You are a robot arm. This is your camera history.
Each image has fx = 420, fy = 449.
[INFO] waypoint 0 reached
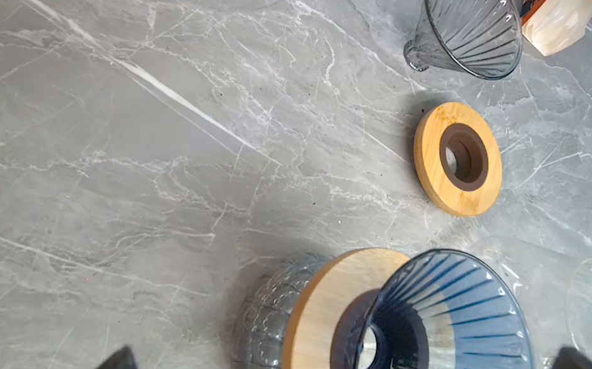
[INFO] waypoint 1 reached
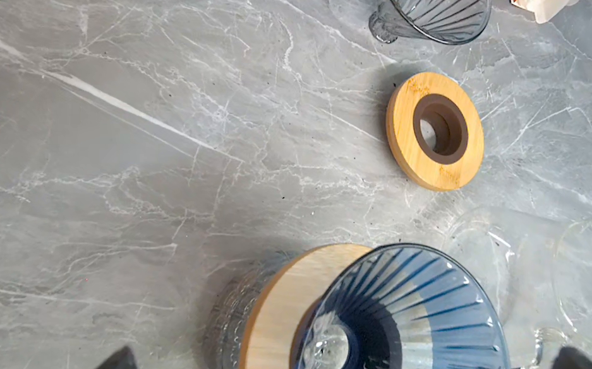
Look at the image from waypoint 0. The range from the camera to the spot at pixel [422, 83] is 0.40 m.
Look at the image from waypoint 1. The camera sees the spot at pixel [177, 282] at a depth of 0.29 m.
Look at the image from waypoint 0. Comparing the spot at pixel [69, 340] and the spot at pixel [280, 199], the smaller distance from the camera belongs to the spot at pixel [69, 340].
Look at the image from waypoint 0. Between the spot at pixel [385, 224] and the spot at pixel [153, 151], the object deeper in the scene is the spot at pixel [385, 224].
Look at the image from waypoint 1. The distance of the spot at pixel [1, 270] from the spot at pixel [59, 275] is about 0.03 m.
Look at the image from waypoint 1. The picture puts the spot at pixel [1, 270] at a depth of 0.27 m.
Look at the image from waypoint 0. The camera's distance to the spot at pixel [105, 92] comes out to 0.30 m.
